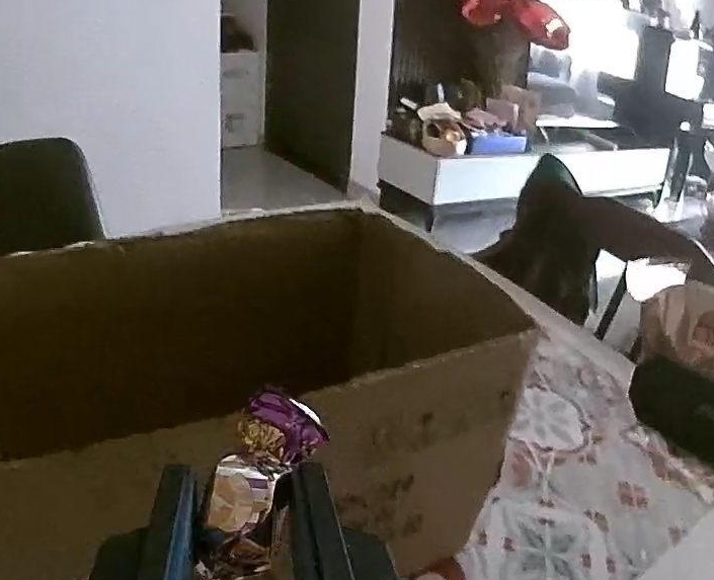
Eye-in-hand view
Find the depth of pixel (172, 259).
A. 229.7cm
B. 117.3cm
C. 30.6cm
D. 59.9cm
C.
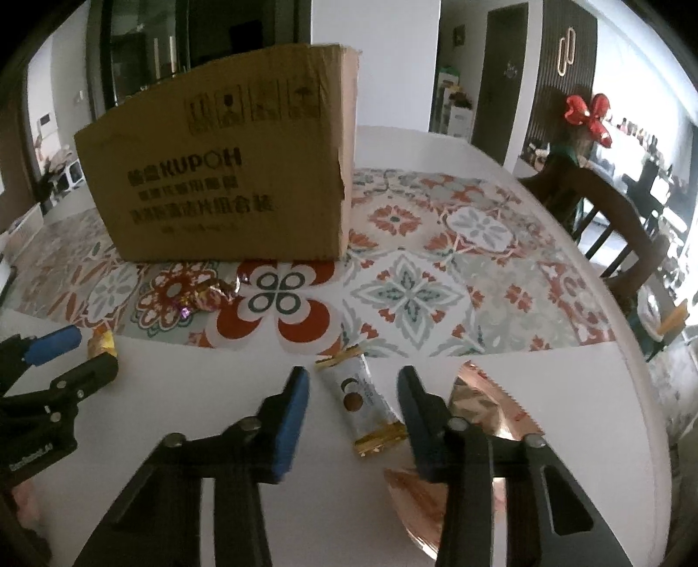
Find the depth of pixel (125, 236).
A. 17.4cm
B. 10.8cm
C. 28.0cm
A.
